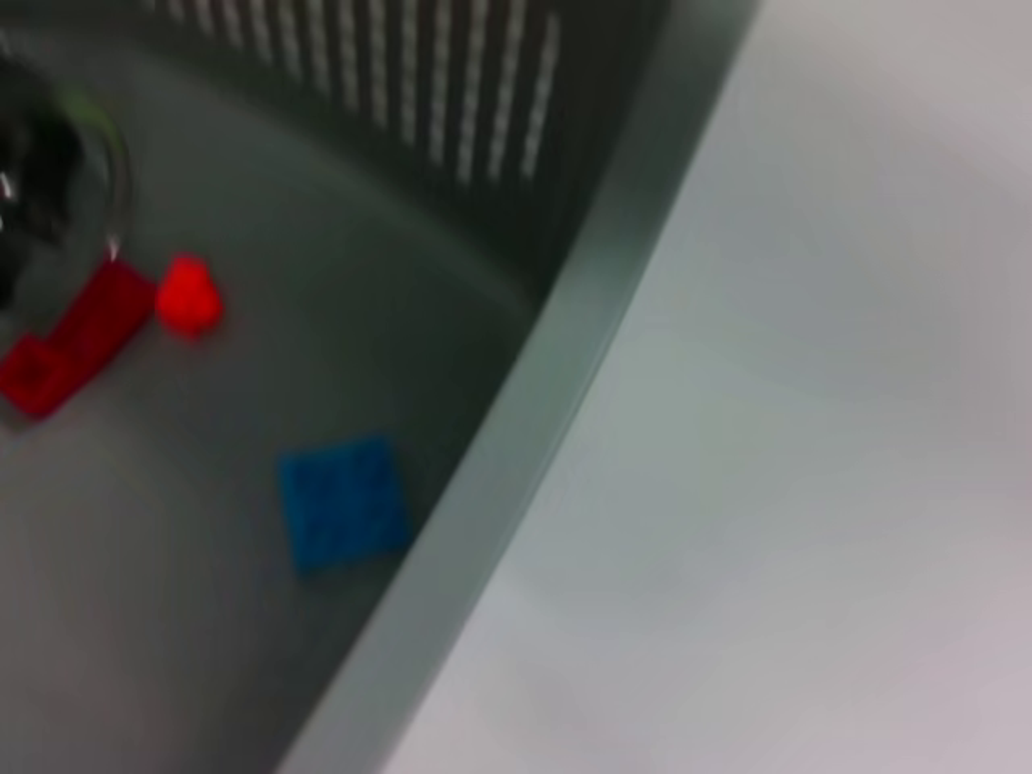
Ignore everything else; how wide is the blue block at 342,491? 3.1 centimeters
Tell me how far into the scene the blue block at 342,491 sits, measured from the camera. 26.9 centimeters
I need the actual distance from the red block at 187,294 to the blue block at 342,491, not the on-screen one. 7.2 centimeters
